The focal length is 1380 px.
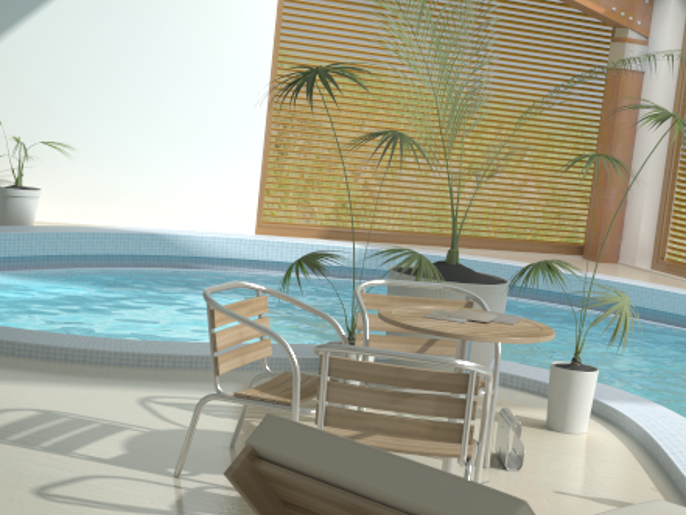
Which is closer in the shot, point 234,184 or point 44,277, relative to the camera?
point 44,277

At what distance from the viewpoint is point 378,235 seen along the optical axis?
14.9m

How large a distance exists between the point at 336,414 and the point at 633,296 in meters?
8.85

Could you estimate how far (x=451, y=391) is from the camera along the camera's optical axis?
4.58 m

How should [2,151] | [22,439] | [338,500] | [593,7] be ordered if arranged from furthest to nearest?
1. [593,7]
2. [2,151]
3. [22,439]
4. [338,500]

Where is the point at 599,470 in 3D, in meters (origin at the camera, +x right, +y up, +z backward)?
(1.16, -0.97, -6.15)

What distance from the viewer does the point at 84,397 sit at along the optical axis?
658cm

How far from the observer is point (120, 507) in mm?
4969

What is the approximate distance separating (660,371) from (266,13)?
576 cm

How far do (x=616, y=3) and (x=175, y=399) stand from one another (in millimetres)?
9857

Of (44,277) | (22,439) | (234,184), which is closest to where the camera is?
(22,439)

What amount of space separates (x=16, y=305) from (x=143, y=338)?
4.20ft

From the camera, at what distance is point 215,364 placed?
533 centimetres

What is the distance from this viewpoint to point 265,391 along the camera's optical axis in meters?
5.45

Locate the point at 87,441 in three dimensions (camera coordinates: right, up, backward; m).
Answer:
(-1.05, -0.76, -5.82)

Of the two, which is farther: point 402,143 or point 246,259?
point 246,259

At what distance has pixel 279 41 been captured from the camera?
1419cm

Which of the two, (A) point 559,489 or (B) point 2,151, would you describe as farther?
(B) point 2,151

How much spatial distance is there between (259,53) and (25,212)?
287 centimetres

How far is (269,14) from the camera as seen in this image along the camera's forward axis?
1392cm

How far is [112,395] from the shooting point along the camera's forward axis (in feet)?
21.9

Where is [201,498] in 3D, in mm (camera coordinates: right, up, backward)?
(-523, -898, -5170)

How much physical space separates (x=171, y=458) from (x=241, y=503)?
0.62 meters
